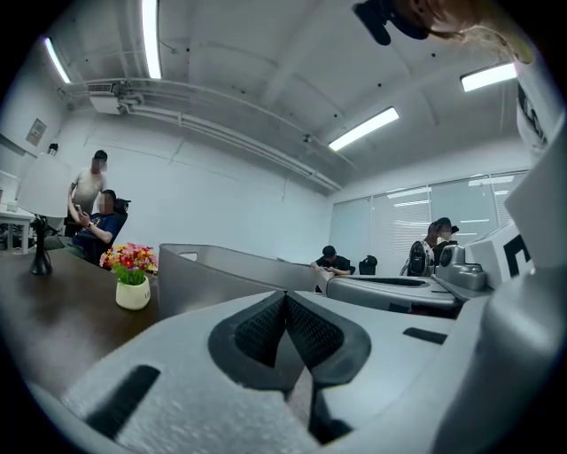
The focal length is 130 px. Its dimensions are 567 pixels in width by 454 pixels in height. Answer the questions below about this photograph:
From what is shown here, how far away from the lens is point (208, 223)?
90.38 inches

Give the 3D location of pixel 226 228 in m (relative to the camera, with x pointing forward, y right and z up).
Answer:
(2.447, -1.084, -0.038)

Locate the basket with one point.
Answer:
[221,270]

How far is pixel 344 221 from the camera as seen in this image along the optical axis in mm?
3007

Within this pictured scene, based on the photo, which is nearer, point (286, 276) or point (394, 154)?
point (286, 276)

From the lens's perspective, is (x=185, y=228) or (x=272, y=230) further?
(x=272, y=230)

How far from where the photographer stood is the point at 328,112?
213.3 cm

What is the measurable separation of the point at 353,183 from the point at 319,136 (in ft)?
4.55

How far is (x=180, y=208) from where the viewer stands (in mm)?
2054

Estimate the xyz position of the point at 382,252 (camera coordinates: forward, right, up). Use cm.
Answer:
(206.8, 179.6, -47.0)

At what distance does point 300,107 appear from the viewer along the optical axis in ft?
7.20

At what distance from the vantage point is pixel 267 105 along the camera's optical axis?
2.20m

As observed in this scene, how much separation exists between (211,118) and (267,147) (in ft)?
4.78

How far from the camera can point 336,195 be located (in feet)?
11.17

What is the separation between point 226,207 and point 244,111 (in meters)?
2.01

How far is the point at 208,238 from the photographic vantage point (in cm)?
228.9

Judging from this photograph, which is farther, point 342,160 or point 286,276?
point 342,160

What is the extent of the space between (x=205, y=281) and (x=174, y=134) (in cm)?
336.6
